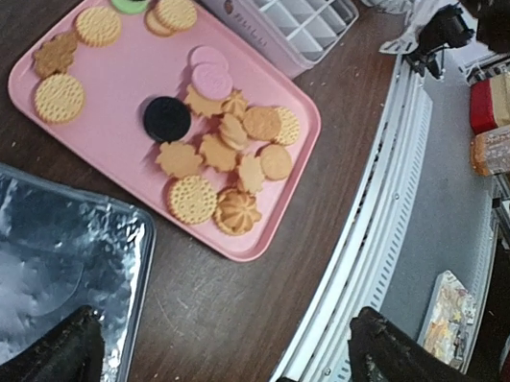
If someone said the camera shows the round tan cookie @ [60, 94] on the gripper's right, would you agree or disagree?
disagree

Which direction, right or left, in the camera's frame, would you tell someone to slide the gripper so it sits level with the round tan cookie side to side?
left

